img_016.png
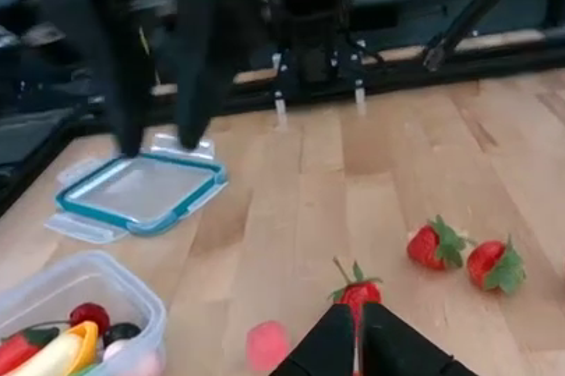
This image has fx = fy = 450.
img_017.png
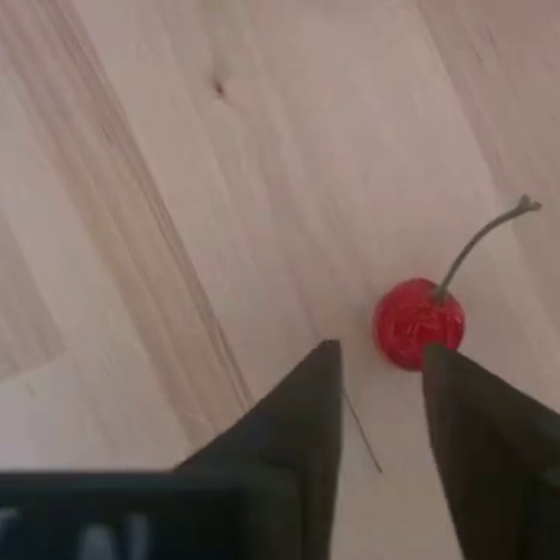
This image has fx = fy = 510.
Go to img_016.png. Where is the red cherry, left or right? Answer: left
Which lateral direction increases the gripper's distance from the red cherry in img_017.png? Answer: left
